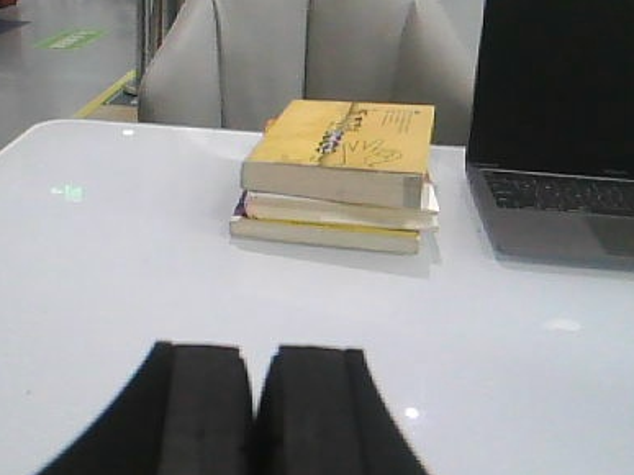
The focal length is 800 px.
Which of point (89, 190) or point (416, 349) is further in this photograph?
point (89, 190)

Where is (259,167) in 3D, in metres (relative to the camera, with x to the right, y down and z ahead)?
(-0.046, -0.056, 0.641)

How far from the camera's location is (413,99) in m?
1.15

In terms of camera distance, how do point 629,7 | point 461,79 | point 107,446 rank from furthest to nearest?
1. point 461,79
2. point 629,7
3. point 107,446

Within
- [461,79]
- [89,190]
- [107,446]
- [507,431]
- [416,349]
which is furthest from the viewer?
[461,79]

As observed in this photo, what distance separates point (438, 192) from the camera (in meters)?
0.79

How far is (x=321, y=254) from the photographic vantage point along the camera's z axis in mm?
637

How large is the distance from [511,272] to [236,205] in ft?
0.75

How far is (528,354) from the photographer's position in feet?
1.72

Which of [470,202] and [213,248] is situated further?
[470,202]

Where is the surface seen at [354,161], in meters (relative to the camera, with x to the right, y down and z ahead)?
(0.030, -0.061, 0.645)

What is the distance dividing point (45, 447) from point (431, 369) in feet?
0.76

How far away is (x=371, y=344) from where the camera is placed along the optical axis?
0.52m

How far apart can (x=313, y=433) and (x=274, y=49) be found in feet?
3.65

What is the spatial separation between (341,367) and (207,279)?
19.03 inches

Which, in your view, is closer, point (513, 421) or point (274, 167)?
point (513, 421)

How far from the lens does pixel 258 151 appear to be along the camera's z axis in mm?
667

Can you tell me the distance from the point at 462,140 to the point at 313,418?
1037 millimetres

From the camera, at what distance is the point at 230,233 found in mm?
656

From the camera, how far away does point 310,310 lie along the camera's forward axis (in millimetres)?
554

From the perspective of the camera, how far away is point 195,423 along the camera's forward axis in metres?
0.10

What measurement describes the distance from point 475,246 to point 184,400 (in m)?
0.59

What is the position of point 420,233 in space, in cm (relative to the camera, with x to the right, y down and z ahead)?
(8.2, -0.3, 65.1)
